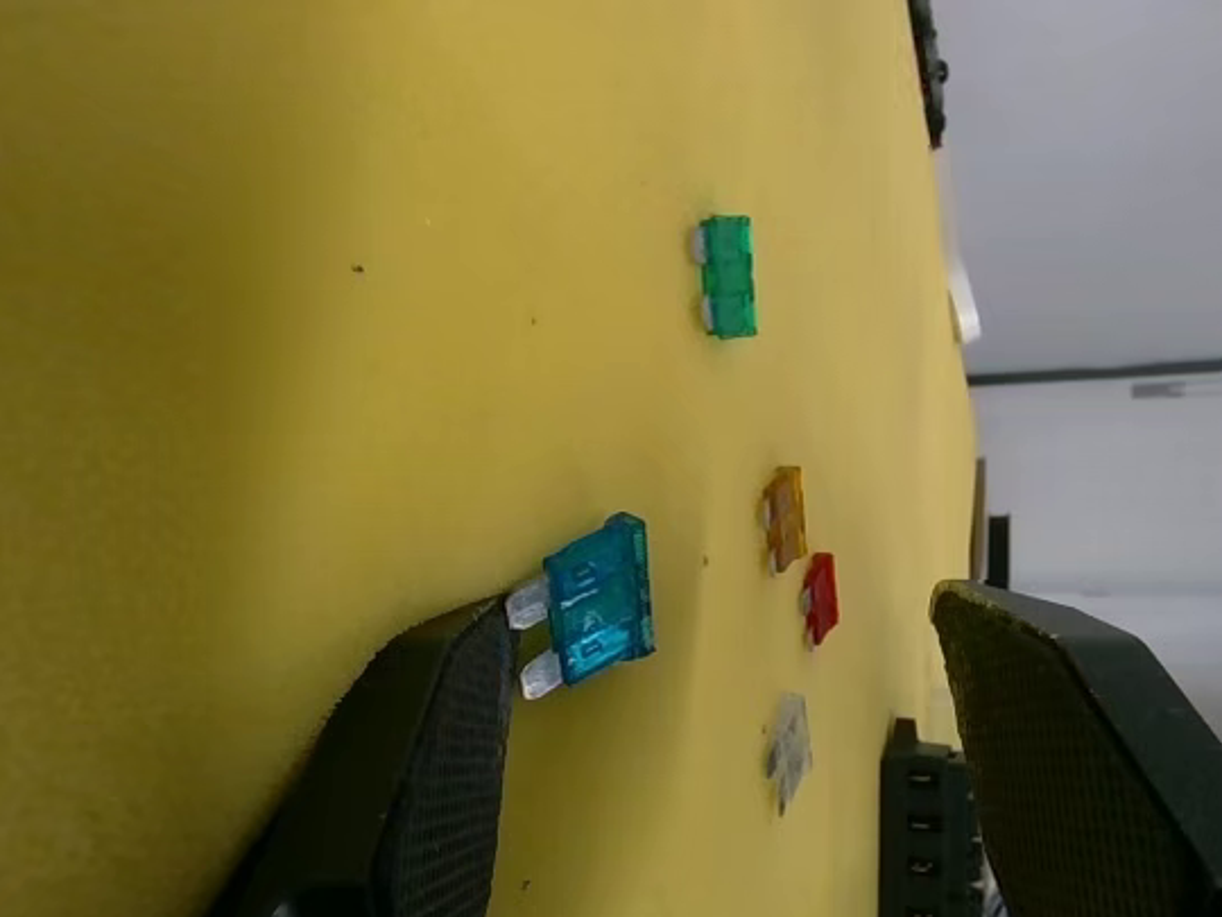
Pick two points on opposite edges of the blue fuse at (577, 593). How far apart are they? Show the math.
True span ≈ 1.4 cm
Edges: (560, 551), (605, 664)
Span in the image = √((605 - 560)² + (664 - 551)²) = 122 px
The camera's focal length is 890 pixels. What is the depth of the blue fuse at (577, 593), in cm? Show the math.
Distance from the camera = focal length × true span / span in the image = 890 × 1.4 / 122 = 10.2 cm
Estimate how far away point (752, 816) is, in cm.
16.9
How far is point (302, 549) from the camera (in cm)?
7.2
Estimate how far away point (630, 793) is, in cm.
11.8
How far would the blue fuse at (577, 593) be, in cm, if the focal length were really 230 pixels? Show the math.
Distance from the camera = focal length × true span / span in the image = 230 × 1.4 / 122 = 2.6 cm
